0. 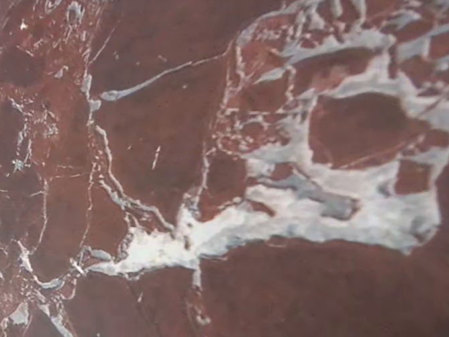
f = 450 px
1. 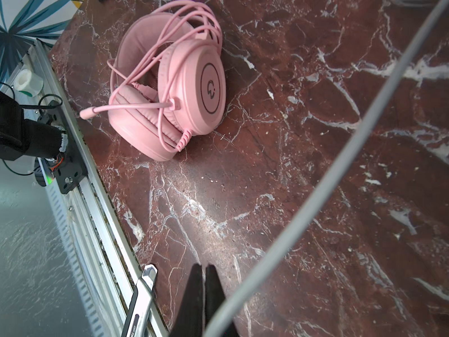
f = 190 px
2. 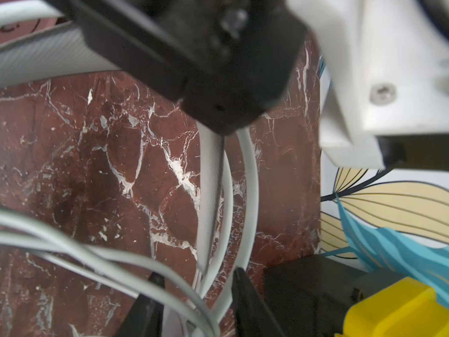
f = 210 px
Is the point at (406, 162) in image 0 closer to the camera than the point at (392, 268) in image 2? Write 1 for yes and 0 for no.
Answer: 1
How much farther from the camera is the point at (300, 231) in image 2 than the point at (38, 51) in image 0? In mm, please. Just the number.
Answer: 175
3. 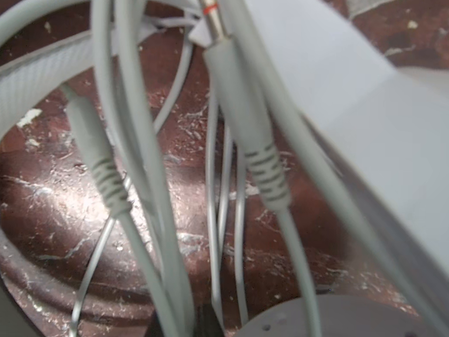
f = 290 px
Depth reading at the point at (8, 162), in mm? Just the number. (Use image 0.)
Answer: 229
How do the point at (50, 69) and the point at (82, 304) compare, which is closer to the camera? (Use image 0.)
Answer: point at (82, 304)
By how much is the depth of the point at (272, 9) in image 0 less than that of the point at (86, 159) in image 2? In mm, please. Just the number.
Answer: 38
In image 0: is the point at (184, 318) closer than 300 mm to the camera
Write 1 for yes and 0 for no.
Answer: 1
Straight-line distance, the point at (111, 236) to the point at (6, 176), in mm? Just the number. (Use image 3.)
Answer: 54
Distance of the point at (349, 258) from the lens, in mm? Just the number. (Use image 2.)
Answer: 444
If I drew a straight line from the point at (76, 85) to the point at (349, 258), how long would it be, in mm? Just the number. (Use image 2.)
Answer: 520
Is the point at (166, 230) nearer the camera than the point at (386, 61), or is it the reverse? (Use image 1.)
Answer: point at (386, 61)
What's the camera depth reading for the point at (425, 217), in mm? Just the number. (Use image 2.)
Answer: 359
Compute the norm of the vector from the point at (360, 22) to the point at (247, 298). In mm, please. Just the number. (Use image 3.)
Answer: 128
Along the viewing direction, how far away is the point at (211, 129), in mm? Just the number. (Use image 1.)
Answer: 232
